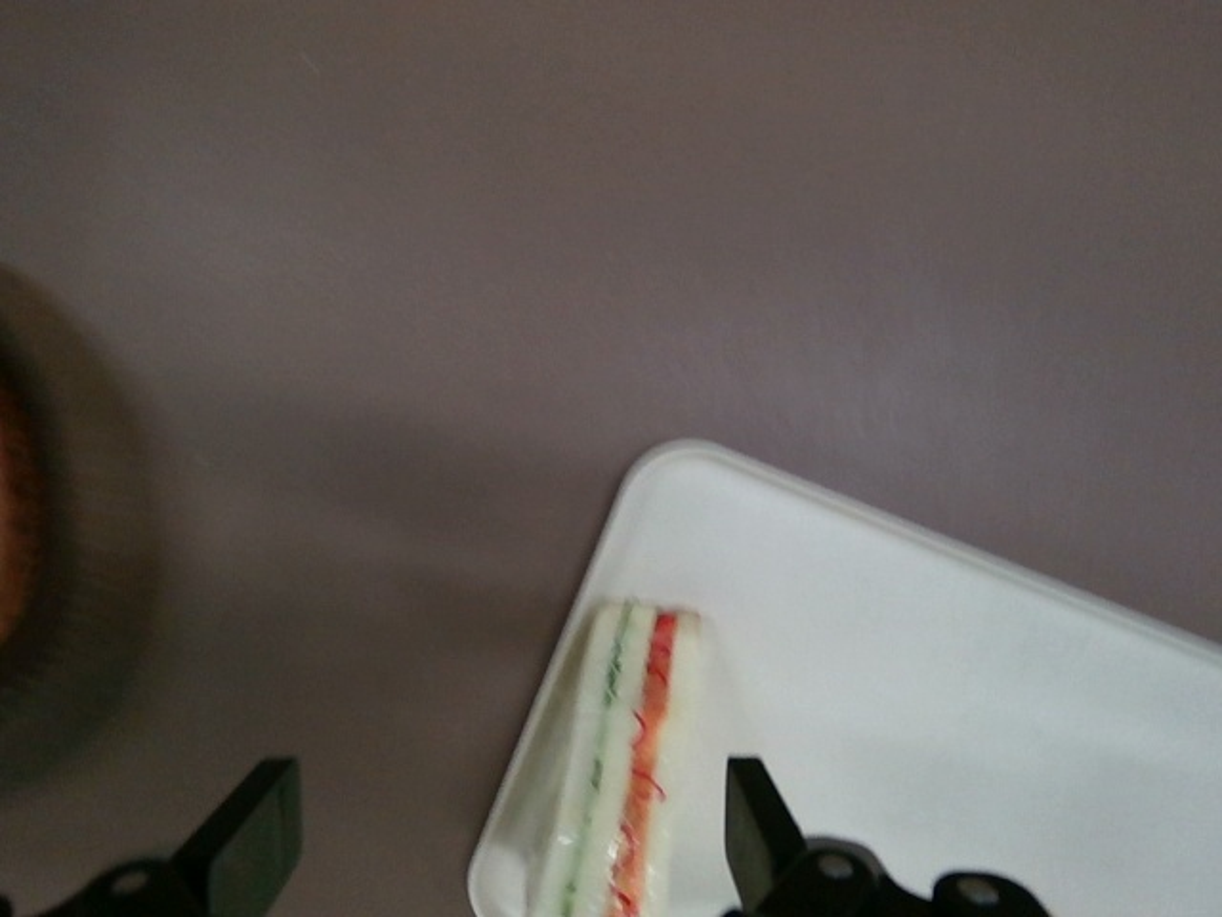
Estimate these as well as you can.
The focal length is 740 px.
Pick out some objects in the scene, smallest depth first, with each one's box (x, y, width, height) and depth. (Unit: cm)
1. wrapped sandwich: [527, 602, 174, 315]; 28.2 cm
2. white plastic tray: [468, 443, 754, 474]; 35.2 cm
3. brown round bowl: [0, 266, 158, 525]; 36.8 cm

